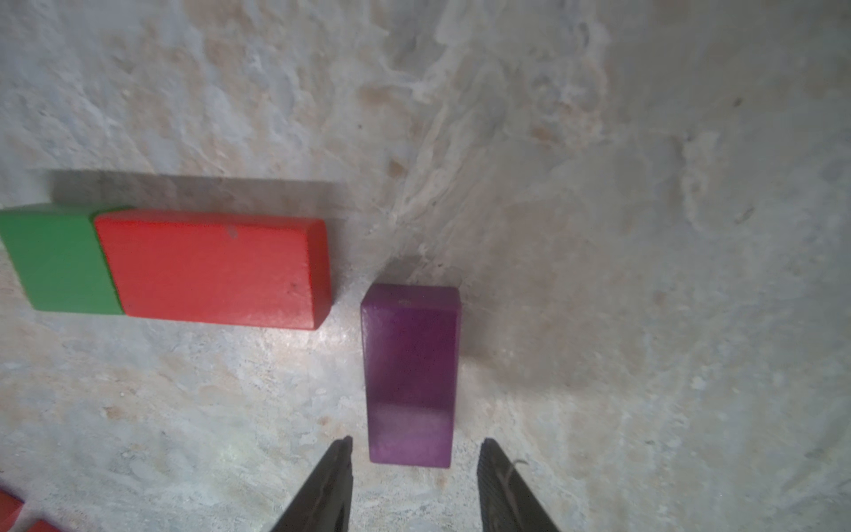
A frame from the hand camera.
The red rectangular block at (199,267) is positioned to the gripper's left.
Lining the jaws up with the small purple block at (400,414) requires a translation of 0.5 cm to the left and 1.0 cm up.
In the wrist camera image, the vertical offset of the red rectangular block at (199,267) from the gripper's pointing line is 5.2 cm up.
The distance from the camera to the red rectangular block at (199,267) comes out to 8.6 cm.
